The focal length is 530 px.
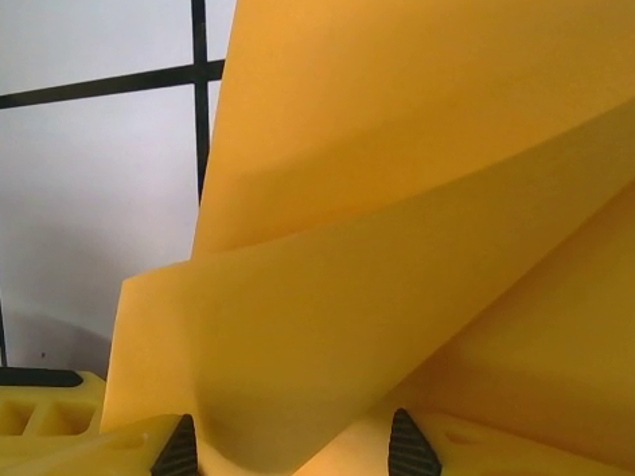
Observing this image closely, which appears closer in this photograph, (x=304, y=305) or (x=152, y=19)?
(x=304, y=305)

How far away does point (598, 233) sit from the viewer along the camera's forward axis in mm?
73

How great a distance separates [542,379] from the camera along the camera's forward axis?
78 millimetres

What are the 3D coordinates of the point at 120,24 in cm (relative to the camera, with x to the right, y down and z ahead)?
(-4.6, -4.9, 12.0)

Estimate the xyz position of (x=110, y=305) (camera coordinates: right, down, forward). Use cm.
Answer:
(-5.5, 1.8, 13.7)

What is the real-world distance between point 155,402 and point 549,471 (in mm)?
67

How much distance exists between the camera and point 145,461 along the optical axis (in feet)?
0.23

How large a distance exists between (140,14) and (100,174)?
40 millimetres

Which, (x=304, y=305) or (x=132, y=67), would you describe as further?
(x=132, y=67)

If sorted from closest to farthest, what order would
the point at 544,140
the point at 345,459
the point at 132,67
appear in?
the point at 544,140
the point at 345,459
the point at 132,67

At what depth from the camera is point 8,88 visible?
15.0 cm

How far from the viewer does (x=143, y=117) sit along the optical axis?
12.0 centimetres

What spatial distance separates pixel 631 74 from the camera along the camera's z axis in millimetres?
68

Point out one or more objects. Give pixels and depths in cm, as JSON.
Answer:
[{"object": "paper", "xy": [419, 157], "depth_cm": 8.2}]

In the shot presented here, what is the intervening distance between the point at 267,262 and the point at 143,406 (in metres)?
0.04

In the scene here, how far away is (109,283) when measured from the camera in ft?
0.45

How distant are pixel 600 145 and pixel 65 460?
0.08 metres

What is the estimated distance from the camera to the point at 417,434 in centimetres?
7.9
